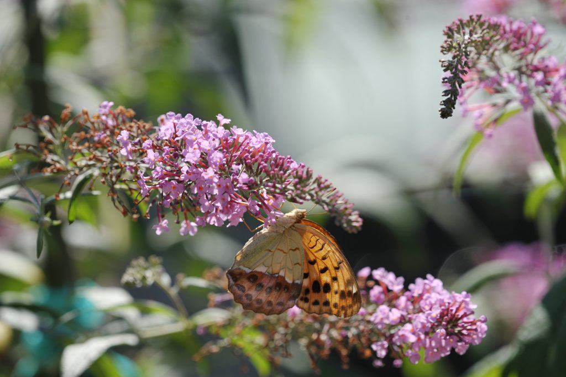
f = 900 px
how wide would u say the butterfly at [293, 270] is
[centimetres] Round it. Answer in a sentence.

The butterfly at [293, 270] is roughly 5 cm across.

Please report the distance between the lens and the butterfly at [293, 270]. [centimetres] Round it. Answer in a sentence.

The distance between the lens and the butterfly at [293, 270] is 34 cm.

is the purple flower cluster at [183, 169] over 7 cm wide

No.

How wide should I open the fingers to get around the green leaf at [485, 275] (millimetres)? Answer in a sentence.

The estimated width of the green leaf at [485, 275] is 11 mm.

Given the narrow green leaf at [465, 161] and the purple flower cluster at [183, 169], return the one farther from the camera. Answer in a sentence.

Between the narrow green leaf at [465, 161] and the purple flower cluster at [183, 169], the object deeper in the scene is the narrow green leaf.

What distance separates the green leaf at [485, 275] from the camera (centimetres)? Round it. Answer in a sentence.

The estimated depth of the green leaf at [485, 275] from the camera is 49 cm.

